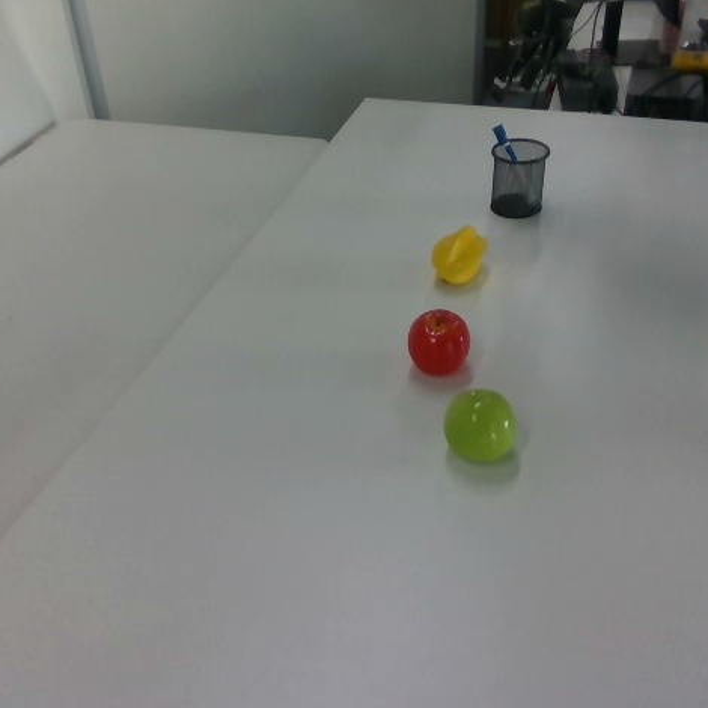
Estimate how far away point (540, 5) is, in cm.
125.9
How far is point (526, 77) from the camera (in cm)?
140.4
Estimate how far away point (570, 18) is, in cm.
126.3
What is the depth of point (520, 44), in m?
1.291
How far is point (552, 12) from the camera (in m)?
1.252
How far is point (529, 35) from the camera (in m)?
1.287
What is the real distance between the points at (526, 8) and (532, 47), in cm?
5.5
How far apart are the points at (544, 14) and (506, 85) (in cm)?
11.9
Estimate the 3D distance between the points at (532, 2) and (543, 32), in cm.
4.3
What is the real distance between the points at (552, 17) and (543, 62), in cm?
11.3
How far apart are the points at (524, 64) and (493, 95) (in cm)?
6.8
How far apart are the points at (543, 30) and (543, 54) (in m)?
0.088
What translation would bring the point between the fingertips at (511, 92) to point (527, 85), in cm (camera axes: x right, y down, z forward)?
2.8, -1.5, 1.3
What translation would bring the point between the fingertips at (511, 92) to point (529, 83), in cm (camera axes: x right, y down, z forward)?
3.0, -1.6, 1.0
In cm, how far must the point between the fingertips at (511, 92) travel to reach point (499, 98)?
4.1
